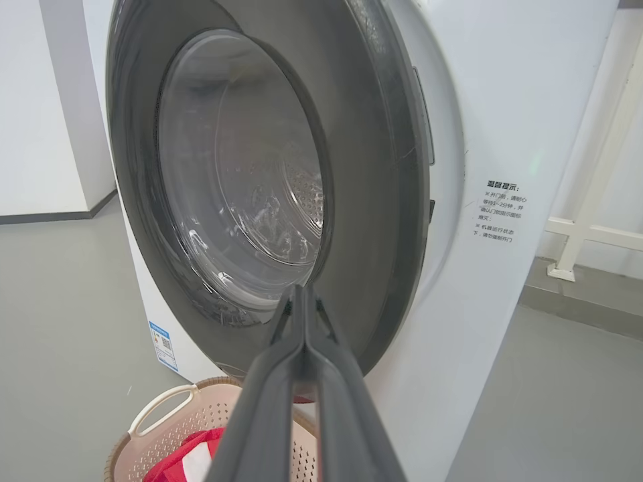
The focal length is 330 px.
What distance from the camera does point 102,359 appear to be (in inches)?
28.21

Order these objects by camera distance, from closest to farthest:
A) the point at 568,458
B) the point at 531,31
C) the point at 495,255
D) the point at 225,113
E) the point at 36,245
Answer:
the point at 531,31 < the point at 495,255 < the point at 225,113 < the point at 568,458 < the point at 36,245

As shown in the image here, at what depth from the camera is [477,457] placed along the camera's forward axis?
1.910 feet

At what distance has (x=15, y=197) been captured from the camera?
1.384 meters

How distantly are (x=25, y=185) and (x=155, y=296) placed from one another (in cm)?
135.8

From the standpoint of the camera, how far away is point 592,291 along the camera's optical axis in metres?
0.997

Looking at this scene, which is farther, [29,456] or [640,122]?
[640,122]

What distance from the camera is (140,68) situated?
37.4 cm

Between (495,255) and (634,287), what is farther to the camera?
(634,287)

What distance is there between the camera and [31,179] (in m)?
1.380

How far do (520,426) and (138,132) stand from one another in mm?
835

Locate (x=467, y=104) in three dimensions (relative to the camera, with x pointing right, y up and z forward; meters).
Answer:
(0.108, 0.103, 0.254)

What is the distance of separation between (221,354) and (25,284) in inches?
37.69

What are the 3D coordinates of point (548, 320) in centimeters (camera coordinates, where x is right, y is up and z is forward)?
(62.8, -22.2, 95.6)

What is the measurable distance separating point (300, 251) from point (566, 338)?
841 mm

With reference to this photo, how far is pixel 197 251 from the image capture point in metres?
0.485

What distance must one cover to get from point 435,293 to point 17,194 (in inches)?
74.11

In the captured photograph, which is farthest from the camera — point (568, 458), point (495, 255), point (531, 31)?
point (568, 458)

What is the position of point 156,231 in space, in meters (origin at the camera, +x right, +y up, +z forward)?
(-0.251, 0.014, 0.477)

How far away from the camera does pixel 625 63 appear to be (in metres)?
0.840

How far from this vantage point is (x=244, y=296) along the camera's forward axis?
45.8cm

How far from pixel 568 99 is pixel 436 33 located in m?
0.101

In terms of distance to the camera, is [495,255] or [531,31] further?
[495,255]
